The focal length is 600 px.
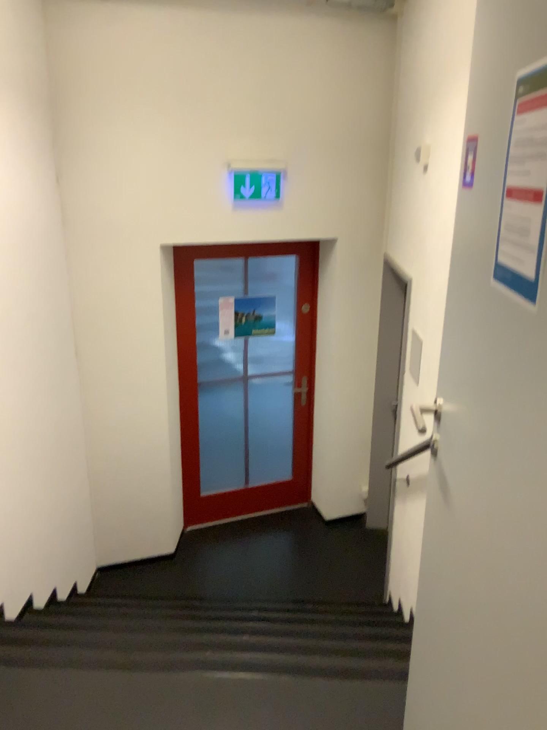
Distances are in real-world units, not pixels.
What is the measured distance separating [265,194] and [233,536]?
241cm

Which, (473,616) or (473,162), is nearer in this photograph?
(473,616)

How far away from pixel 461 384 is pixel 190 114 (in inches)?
109

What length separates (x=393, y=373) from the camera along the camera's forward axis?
3.25 meters

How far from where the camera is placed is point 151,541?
403cm

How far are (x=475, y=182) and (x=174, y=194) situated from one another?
8.64ft

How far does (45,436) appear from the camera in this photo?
3.04m

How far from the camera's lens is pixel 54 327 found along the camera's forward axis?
3135 millimetres

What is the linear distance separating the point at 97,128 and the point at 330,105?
54.4 inches

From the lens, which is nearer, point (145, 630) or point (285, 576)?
point (145, 630)

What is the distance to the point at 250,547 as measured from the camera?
13.8 feet

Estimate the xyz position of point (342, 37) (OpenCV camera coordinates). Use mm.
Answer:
(408, -1873, 3510)

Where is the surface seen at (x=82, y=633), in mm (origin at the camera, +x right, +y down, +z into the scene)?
(-722, 1050, 2279)

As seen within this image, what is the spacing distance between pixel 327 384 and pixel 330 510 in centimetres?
99

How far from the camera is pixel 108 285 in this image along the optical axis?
3.44 metres

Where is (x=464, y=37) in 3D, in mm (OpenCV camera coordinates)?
(570, -948, 1777)

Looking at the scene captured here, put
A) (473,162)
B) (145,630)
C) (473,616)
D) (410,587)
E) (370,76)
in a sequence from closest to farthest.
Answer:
(473,616), (473,162), (145,630), (410,587), (370,76)

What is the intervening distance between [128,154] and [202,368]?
1.53 meters

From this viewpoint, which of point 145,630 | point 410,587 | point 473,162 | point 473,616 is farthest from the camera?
point 410,587

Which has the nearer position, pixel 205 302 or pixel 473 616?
pixel 473 616

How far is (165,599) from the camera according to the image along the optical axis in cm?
362

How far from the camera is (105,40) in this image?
10.1 ft

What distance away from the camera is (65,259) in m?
3.29
